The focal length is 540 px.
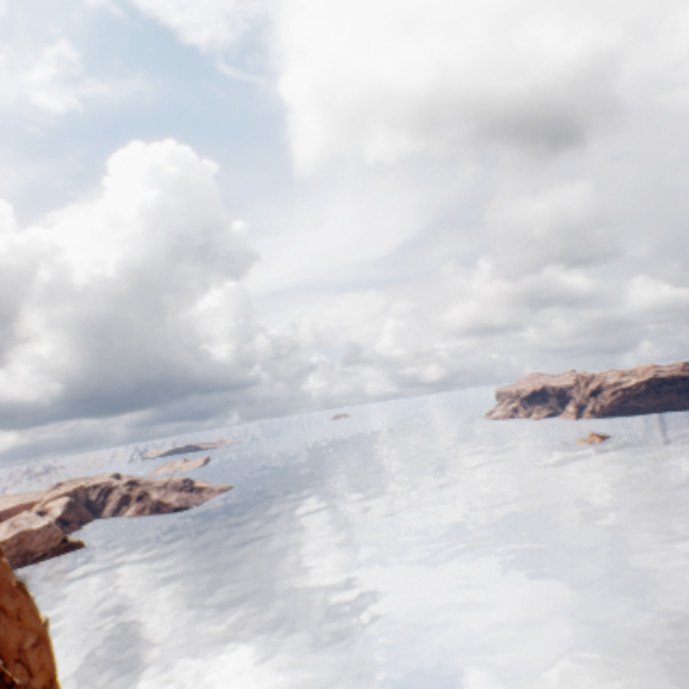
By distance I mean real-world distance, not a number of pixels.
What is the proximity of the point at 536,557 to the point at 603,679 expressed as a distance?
28.2m

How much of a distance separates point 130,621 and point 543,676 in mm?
52724

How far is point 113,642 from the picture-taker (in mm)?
65385

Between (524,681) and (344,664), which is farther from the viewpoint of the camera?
(344,664)

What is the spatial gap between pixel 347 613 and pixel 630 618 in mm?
29676

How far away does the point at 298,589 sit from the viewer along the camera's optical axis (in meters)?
73.1

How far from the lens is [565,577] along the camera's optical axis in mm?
63621

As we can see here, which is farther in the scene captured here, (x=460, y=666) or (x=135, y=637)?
(x=135, y=637)

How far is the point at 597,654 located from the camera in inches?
1853

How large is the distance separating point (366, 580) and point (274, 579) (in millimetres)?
14806

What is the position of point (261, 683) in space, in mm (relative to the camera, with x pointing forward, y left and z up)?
(50823, 7972, -32355)

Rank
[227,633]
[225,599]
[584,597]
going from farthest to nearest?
[225,599], [227,633], [584,597]

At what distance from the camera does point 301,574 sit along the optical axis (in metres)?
78.9

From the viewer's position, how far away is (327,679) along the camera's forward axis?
49.7m

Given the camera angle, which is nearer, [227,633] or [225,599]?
[227,633]

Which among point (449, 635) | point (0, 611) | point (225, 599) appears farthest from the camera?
point (225, 599)

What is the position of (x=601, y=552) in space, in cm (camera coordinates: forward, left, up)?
(6967, -3276, -2687)

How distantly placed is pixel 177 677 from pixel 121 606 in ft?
91.3

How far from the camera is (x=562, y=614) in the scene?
180ft

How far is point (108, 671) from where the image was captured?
58.0 m

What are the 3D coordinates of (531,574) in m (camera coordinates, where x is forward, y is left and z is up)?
(66.14, -22.71, -28.28)

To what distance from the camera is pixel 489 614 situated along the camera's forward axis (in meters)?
57.4

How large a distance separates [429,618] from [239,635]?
21942 mm
